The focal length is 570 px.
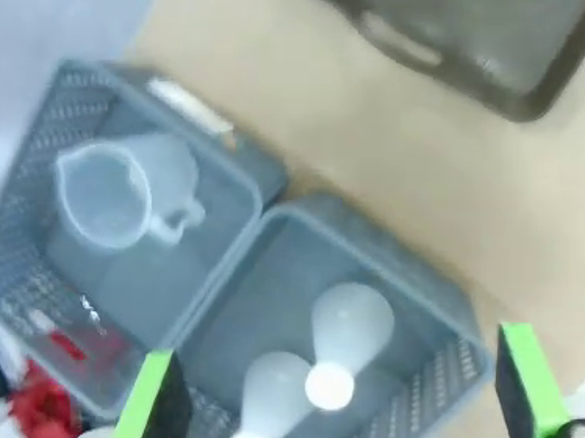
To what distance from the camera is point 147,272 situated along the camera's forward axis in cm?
62.0

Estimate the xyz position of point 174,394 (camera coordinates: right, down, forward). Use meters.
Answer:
(-0.028, 0.042, 0.129)

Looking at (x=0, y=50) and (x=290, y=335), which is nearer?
(x=290, y=335)

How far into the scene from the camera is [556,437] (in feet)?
0.303

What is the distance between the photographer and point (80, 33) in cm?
156.2

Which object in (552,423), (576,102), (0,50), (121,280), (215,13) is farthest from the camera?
(0,50)

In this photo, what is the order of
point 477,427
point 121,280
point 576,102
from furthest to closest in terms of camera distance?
point 121,280 > point 477,427 > point 576,102

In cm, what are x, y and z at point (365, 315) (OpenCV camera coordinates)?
(6.8, 9.0, 52.4)

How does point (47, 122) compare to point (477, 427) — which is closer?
point (47, 122)

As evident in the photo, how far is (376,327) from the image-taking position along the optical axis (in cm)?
52.5

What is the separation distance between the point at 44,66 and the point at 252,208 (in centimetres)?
136.9

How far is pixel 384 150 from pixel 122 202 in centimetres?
25.3

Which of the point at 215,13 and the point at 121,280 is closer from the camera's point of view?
the point at 215,13

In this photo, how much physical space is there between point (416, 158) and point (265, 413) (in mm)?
278

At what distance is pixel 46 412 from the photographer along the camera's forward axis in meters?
1.613

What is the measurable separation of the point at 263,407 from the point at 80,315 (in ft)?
0.822

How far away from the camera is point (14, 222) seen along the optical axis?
0.548 metres

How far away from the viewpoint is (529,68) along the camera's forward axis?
46.8cm

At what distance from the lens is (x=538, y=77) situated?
18.41 inches

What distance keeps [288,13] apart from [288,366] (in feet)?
1.164

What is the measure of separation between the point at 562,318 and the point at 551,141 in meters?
0.179

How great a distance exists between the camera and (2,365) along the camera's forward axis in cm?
148.7

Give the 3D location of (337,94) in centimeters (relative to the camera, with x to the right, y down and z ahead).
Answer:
(4.2, -11.6, 52.4)
